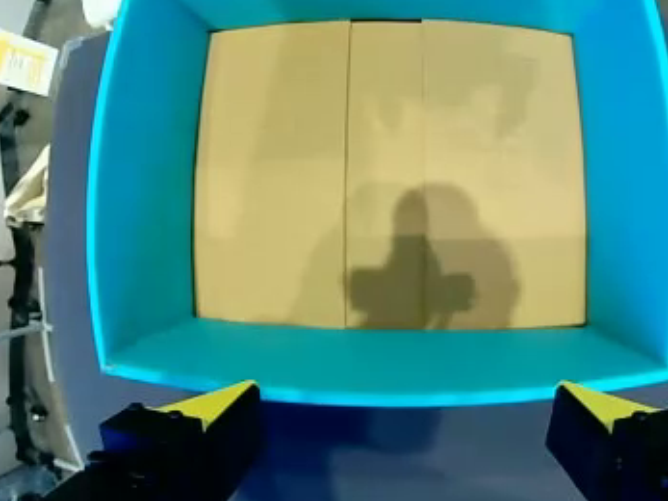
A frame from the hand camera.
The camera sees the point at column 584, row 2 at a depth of 24.1 cm.
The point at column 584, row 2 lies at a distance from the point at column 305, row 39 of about 25.0 cm.
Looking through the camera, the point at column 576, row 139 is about 30.3 cm away.
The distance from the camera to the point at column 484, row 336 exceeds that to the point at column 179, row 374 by 7.7 cm.
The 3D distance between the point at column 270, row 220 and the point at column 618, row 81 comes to 30.6 cm.
